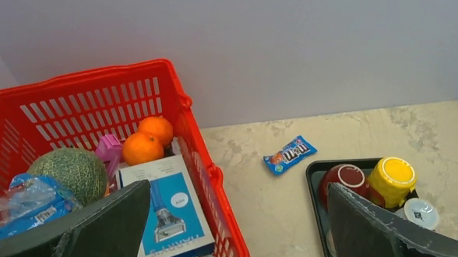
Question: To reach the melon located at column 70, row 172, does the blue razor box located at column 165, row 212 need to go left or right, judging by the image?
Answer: Left.

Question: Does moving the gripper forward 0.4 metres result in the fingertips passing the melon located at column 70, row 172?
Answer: Yes.

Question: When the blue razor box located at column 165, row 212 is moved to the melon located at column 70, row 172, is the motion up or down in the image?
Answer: Up.

